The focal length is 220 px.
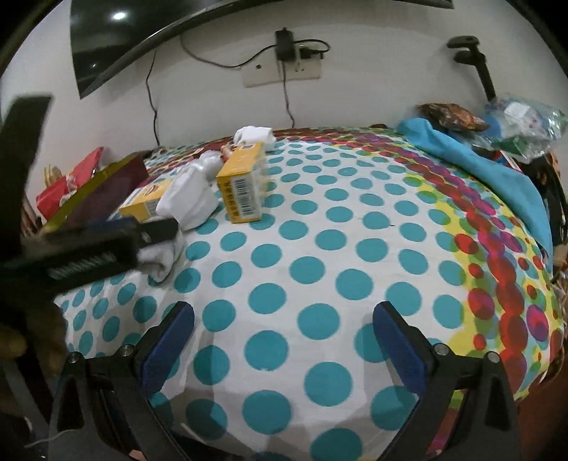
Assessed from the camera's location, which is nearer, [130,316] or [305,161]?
[130,316]

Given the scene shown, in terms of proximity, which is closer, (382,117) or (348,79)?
(348,79)

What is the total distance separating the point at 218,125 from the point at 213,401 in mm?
554

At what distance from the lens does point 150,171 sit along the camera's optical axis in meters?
0.41

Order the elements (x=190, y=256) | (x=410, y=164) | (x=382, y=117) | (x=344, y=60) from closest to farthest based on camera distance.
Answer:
(x=190, y=256) < (x=410, y=164) < (x=344, y=60) < (x=382, y=117)

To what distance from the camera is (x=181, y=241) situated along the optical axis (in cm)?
17.7

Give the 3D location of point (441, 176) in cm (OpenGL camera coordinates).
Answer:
(20.6, 8.4, -22.1)

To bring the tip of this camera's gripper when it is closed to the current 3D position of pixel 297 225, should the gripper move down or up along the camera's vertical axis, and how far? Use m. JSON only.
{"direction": "up", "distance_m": 0.049}

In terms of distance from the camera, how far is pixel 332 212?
19.4 centimetres

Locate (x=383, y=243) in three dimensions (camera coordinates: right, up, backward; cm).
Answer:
(7.7, -0.2, -15.6)

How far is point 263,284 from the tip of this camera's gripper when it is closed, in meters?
0.02

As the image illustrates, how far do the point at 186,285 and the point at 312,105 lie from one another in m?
0.44

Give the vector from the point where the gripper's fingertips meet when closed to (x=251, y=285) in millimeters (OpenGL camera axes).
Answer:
(-23, 6, -17)

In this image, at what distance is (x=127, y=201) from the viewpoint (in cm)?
23.3

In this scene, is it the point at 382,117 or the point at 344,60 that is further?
the point at 382,117

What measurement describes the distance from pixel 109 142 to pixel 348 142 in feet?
2.60

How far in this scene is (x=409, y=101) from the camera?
34.5 cm

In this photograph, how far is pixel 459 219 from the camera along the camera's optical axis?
160 mm

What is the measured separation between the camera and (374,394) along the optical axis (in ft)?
0.27

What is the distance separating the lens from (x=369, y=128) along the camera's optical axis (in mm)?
402

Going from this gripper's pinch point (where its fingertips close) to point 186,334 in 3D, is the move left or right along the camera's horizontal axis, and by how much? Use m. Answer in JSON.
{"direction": "left", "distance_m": 0.051}

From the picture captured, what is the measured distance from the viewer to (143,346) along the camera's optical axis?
66 mm

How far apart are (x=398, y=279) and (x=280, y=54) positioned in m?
0.43

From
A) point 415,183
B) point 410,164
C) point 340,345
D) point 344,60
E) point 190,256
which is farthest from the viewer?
point 344,60

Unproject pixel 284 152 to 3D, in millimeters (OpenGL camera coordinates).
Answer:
(2, 140, -329)

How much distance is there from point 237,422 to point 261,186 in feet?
0.65

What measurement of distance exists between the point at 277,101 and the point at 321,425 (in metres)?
0.53
